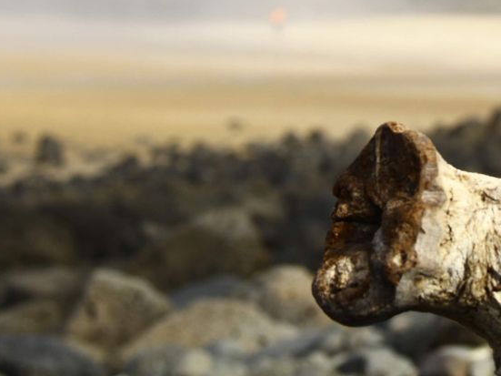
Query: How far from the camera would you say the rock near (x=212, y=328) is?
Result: It's about 2336 millimetres away.
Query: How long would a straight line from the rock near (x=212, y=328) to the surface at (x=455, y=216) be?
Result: Around 1513 millimetres, point to point.
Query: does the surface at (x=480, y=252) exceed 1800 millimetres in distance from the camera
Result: no
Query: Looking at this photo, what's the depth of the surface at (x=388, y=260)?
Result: Around 885 millimetres.
